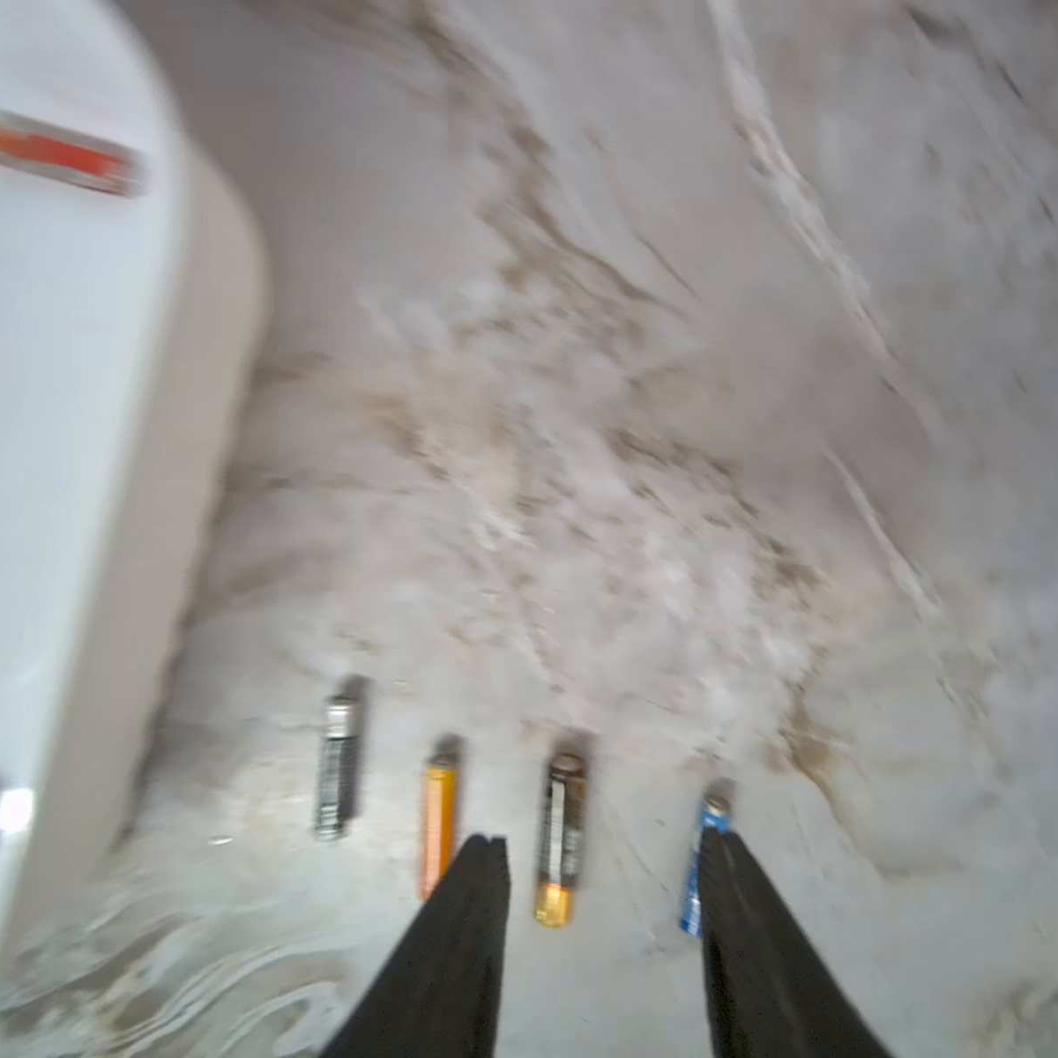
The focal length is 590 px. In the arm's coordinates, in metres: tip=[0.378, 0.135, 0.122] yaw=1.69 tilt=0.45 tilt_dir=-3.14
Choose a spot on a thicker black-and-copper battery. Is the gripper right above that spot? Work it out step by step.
Thicker black-and-copper battery: at (567, 773)
Spot straight below the gripper: (591, 679)
Gap right in the image ≈ -0.008 m
Gap up in the image ≈ -0.027 m
Image right, in the arm's axes = (cos(yaw), sin(yaw)) = (cos(1.69), sin(1.69)) = (-0.119, 0.993)
Image up, in the arm's axes = (-sin(yaw), cos(yaw)) = (-0.993, -0.119)
Move = gap right × image right + gap up × image up = -0.008 × (-0.119, 0.993) + (-0.027) × (-0.993, -0.119) = (0.028, -0.005) m
Target = tip + move = (0.378, 0.135) + (0.028, -0.005) = (0.406, 0.130) m
Length of the move = √(0.028² + (-0.005)²) = 0.028 m
Lined up (within 0.02 m)? 0.028 ≥ 0.02, so no
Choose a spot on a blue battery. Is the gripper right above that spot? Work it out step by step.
Blue battery: at (714, 809)
Spot straight below the gripper: (591, 679)
Gap right in the image ≈ 0.043 m
Gap up in the image ≈ -0.043 m
Image right, in the arm's axes = (cos(yaw), sin(yaw)) = (cos(1.69), sin(1.69)) = (-0.119, 0.993)
Image up, in the arm's axes = (-sin(yaw), cos(yaw)) = (-0.993, -0.119)
Move = gap right × image right + gap up × image up = 0.043 × (-0.119, 0.993) + (-0.043) × (-0.993, -0.119) = (0.038, 0.048) m
Target = tip + move = (0.378, 0.135) + (0.038, 0.048) = (0.416, 0.183) m
Length of the move = √(0.038² + 0.048²) = 0.061 m
Lined up (within 0.02 m)? 0.061 ≥ 0.02, so no
